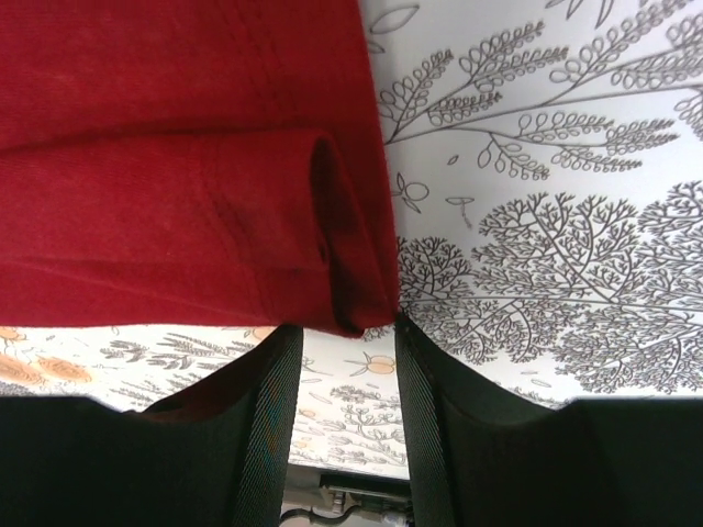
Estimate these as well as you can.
Query: In terms of distance to the camera, which is greater: the point at (x=382, y=338) or the point at (x=428, y=215)? Answer in JSON.
Result: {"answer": "point at (x=382, y=338)"}
Query: I want the one farther from the camera, the point at (x=335, y=366) or the point at (x=560, y=119). Answer in JSON.
Result: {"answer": "point at (x=335, y=366)"}
Query: Let me check the distance from the point at (x=335, y=366) to the point at (x=382, y=338). In centimeters, please. Answer in JSON.
Result: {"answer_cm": 3.2}
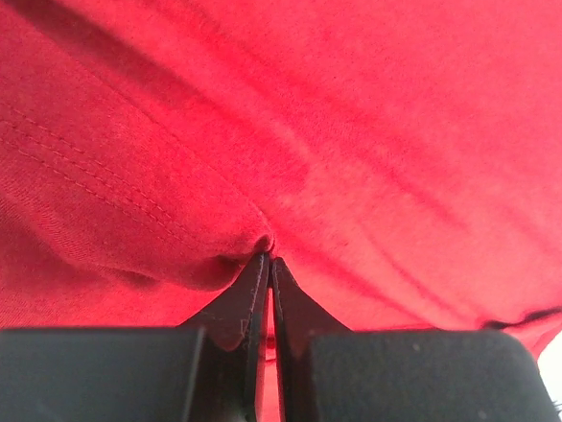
Query: In terms of distance to the camera, which is greater: the point at (x=428, y=134) or the point at (x=514, y=193)? Answer in JSON.
Result: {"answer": "point at (x=514, y=193)"}
Query: I want the one farther from the camera, the point at (x=91, y=159) or the point at (x=538, y=305). Answer in JSON.
Result: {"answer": "point at (x=538, y=305)"}
Query: Let me check the distance from the point at (x=465, y=74) to the point at (x=91, y=159). In centimeters, please. Answer in JSON.
Result: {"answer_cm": 15.0}
